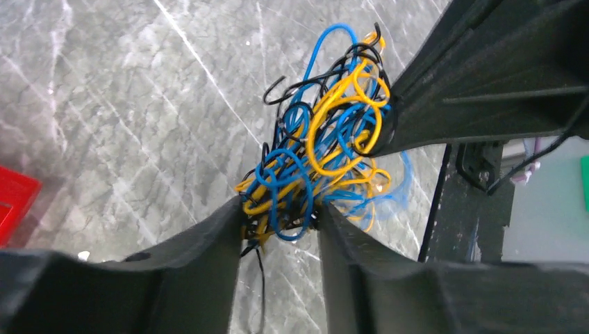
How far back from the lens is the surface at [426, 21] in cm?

39.9

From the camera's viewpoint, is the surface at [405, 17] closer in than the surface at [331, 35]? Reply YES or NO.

NO

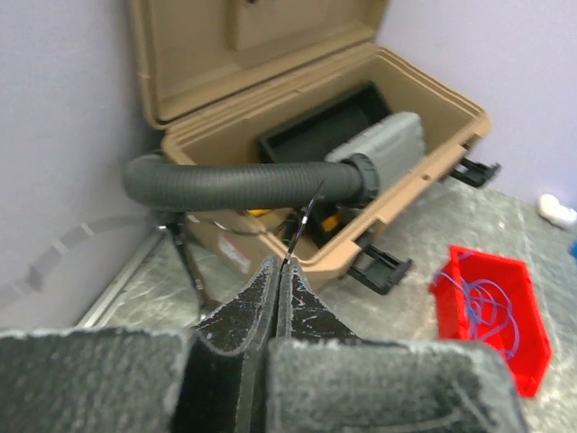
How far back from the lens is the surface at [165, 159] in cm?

45.0

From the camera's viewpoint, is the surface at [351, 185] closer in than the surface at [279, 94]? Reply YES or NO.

YES

